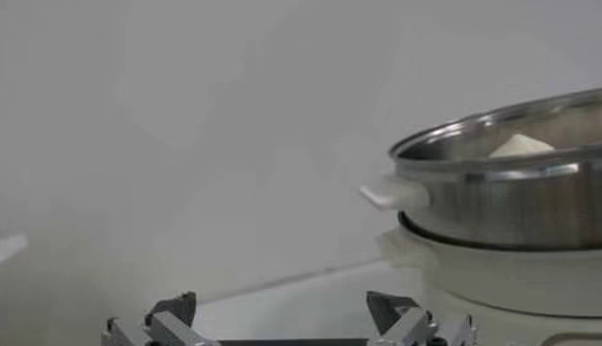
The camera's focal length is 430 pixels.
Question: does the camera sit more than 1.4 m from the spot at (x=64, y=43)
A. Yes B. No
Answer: B. No

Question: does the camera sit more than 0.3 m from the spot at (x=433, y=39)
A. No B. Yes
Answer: B. Yes

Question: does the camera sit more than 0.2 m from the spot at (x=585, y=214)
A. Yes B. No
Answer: A. Yes

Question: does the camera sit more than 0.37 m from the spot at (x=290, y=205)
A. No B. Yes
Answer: B. Yes

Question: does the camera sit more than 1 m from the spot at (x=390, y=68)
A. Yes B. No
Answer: B. No

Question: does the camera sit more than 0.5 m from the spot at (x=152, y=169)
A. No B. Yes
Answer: B. Yes

